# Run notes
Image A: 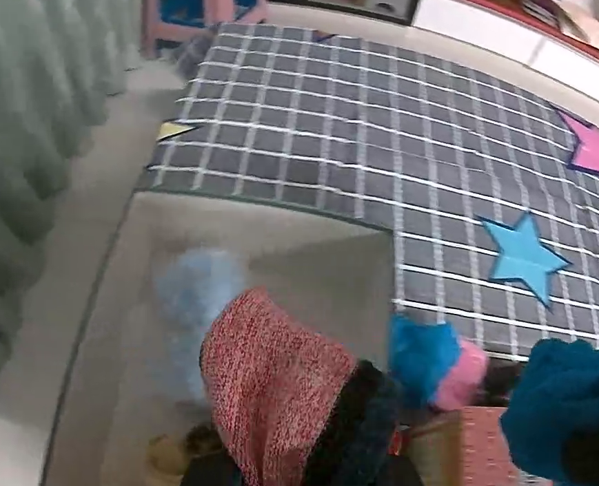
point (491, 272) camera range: 42.4 cm
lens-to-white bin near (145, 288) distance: 36.4 cm
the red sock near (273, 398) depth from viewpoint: 9.2 cm
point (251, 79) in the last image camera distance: 53.3 cm
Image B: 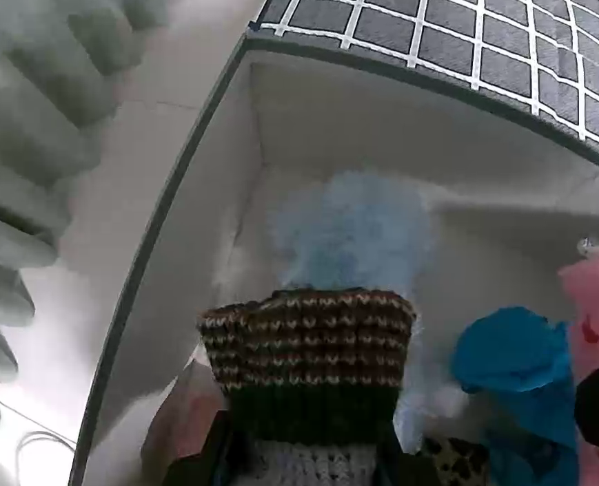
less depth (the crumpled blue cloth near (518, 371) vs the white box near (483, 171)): the crumpled blue cloth
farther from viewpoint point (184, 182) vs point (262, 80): point (262, 80)
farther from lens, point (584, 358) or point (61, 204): point (61, 204)
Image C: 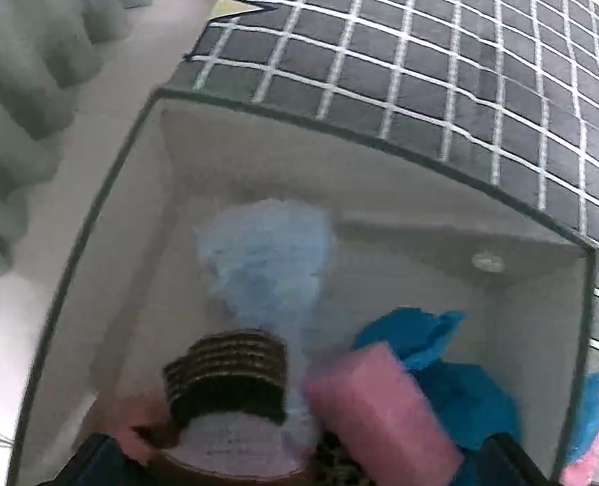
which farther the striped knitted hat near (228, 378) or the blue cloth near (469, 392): the blue cloth
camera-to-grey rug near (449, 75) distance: 29.9 cm
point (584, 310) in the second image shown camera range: 8.8 cm
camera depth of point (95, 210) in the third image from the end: 105.8 cm
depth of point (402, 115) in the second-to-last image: 15.1 cm
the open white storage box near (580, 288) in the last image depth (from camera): 16.0 cm
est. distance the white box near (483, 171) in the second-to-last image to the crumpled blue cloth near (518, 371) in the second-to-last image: 8.3 cm
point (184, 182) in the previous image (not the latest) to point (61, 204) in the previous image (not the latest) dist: 81.3 cm
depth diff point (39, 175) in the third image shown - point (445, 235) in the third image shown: 58.3 cm
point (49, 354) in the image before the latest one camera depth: 73.8 cm
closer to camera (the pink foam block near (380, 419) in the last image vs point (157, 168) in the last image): the pink foam block near (380, 419) in the last image
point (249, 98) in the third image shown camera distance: 27.2 cm
